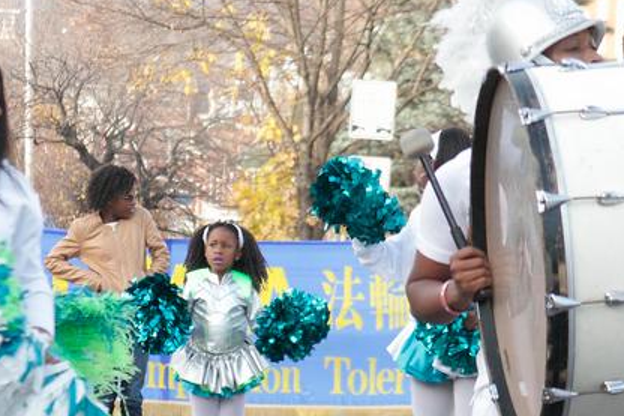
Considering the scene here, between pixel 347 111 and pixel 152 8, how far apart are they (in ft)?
10.5

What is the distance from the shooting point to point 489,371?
4.77 m

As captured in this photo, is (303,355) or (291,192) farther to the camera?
(291,192)

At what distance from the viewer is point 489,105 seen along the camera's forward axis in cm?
473

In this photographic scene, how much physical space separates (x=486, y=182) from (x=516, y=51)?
1.03ft

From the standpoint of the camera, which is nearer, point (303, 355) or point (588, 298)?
point (588, 298)

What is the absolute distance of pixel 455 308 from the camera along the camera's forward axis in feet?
15.9

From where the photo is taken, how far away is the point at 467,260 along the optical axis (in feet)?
15.6

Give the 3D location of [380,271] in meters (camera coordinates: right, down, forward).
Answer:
(0.29, 0.27, 8.68)

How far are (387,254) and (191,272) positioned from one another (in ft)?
13.2

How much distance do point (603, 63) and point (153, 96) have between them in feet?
123

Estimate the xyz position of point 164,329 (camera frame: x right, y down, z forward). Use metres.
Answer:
(-0.81, 0.67, 11.28)

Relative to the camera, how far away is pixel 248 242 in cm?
1224

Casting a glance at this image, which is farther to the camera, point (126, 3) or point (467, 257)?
point (126, 3)

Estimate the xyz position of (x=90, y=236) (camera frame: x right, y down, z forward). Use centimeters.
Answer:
(-143, 18, 1329)

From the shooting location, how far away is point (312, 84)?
2896 cm

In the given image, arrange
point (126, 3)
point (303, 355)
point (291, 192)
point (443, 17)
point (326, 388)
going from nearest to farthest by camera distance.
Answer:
point (443, 17) → point (303, 355) → point (326, 388) → point (126, 3) → point (291, 192)

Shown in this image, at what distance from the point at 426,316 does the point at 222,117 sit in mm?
40576

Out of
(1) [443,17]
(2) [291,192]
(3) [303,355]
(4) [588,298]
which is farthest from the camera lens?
(2) [291,192]

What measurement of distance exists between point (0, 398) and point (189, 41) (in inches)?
973

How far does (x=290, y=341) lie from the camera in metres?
11.3

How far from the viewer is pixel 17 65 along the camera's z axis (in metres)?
49.2

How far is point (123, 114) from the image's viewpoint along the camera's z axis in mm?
39998
